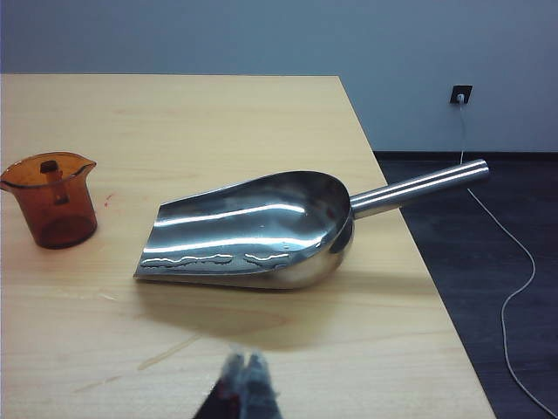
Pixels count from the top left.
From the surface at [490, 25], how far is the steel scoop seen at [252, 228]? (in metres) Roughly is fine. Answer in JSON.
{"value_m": 1.92}

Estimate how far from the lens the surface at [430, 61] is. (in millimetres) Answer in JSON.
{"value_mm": 1844}

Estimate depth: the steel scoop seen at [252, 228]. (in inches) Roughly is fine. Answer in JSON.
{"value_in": 13}

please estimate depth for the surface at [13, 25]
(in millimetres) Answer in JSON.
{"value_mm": 1517}

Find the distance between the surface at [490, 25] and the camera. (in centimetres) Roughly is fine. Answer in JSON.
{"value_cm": 178}

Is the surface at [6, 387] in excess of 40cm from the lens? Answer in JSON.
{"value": false}

